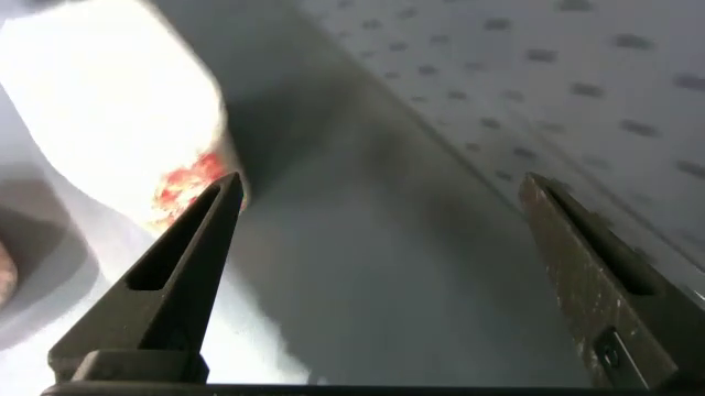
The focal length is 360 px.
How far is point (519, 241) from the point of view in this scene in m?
0.207

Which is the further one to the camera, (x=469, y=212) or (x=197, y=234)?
(x=469, y=212)

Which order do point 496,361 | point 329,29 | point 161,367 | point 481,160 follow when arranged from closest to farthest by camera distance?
point 161,367, point 496,361, point 481,160, point 329,29

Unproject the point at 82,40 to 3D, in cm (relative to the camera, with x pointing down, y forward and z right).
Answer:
(-7.0, 15.3, -11.7)

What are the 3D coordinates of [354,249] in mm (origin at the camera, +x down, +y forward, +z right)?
(27, 194, 2)

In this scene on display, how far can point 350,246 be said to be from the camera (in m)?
0.194

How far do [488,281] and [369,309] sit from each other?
68 mm

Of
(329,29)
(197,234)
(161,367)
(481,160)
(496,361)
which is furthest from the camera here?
(329,29)

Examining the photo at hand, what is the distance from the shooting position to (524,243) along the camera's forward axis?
20.7 centimetres

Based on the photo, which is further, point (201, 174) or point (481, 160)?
point (481, 160)

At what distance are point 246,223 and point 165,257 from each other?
0.108 meters

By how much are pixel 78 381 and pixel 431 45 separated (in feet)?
0.696

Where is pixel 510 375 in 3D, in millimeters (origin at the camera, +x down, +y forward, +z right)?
(88, 175, 79)

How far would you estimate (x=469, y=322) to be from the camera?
0.184m

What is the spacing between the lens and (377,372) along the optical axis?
0.554 ft

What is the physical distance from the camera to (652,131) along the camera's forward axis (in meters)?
0.141

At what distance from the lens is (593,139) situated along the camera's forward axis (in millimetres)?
162

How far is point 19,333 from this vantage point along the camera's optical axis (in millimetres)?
166

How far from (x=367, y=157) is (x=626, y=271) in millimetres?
157

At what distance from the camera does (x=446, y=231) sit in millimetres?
205

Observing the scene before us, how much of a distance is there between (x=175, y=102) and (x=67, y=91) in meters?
0.046

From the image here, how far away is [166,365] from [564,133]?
0.607 ft

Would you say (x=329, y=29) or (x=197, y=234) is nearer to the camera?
(x=197, y=234)
